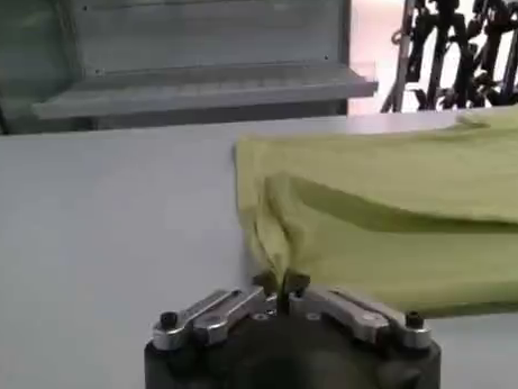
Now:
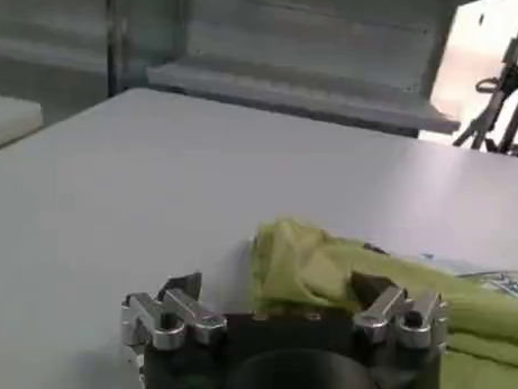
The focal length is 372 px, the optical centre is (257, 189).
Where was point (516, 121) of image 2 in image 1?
[436, 66]
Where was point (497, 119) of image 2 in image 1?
[419, 68]
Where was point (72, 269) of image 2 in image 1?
out of view
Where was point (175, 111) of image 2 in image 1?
[11, 160]
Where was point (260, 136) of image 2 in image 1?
[111, 167]
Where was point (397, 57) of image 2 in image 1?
[305, 28]
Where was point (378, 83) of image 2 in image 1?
[294, 60]
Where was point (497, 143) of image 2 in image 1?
[425, 92]
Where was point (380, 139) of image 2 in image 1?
[268, 130]
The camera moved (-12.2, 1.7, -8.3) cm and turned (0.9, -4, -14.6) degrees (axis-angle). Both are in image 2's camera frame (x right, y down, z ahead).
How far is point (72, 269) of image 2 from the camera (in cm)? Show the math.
Match in image 1: out of view, so can't triangulate
Depth ≈ 21.9 cm
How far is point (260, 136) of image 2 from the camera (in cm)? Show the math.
Match in image 1: (111, 167)
Lens distortion: small
Without the rotation = (111, 167) rotated by (-0.9, 4, 14.6) degrees = (149, 141)
Parallax in x = 149 - 260 = -111 px
Pixels from centre = 149 - 257 = -108 px
Depth = (focal length * move right - pixels from centre * move ahead) / parallax = (372 * (-12.2) - (-108) * (-8.3)) / (-111) = (-4538.4 - 896.4) / (-111) = -5434.8 / (-111) = 49.0 cm
